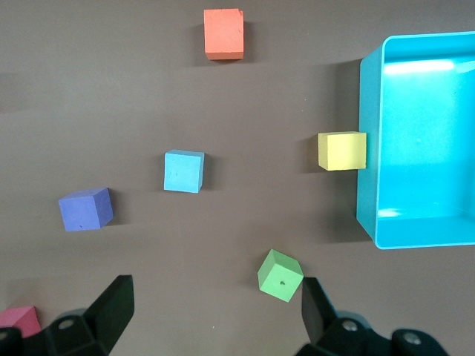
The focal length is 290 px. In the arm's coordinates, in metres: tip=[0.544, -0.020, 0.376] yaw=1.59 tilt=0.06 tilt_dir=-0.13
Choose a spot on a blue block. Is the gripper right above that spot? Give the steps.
Blue block: at (86, 209)
Where the gripper would land: (233, 174)
Gap right in the image ≈ -0.253 m
Gap up in the image ≈ -0.049 m
Image right, in the arm's axes = (cos(yaw), sin(yaw)) = (cos(1.59), sin(1.59)) = (-0.019, 1.000)
Image up, in the arm's axes = (-sin(yaw), cos(yaw)) = (-1.000, -0.019)
Move = gap right × image right + gap up × image up = -0.253 × (-0.019, 1.000) + (-0.049) × (-1.000, -0.019) = (0.054, -0.252) m
New position = tip + move = (0.544, -0.020) + (0.054, -0.252) = (0.598, -0.272) m
Distance to move = √(0.054² + (-0.252)²) = 0.258 m
Lined up (within 0.02 m)? 0.258 ≥ 0.02, so no
